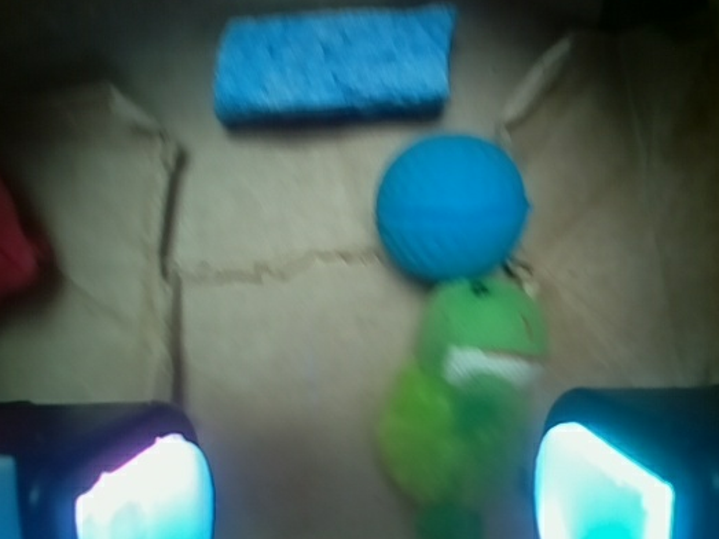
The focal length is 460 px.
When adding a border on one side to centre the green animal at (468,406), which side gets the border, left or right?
right
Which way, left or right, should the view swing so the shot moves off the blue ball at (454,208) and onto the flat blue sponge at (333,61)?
left
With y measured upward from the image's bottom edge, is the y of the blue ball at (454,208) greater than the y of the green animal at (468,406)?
yes
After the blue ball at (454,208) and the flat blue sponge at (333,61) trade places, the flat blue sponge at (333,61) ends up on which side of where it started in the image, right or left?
right
